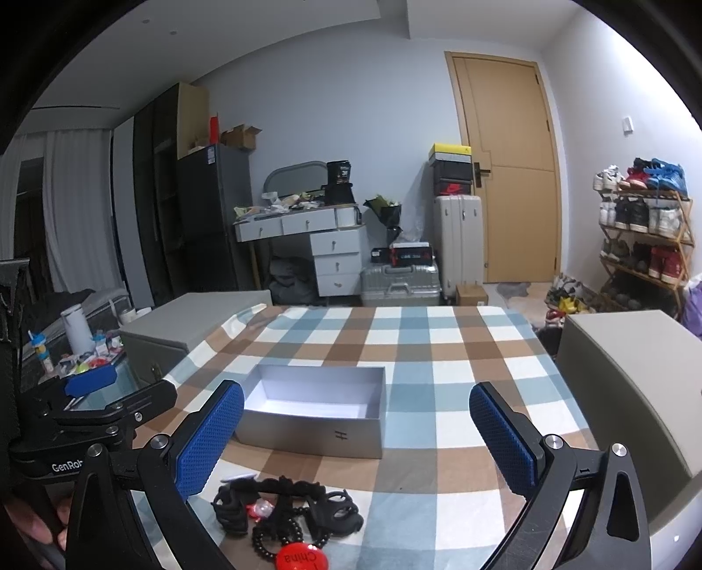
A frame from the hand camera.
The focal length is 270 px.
closer to viewer the spot at pixel 542,498 vs the spot at pixel 392,452	The spot at pixel 542,498
lens-to-spot at pixel 193,257 distance	2.0 m
the spot at pixel 399,429 distance to camera	0.3 m
camera-to-spot at pixel 291,137 distance	2.0 m
the spot at pixel 411,173 distance to camera	2.0 m
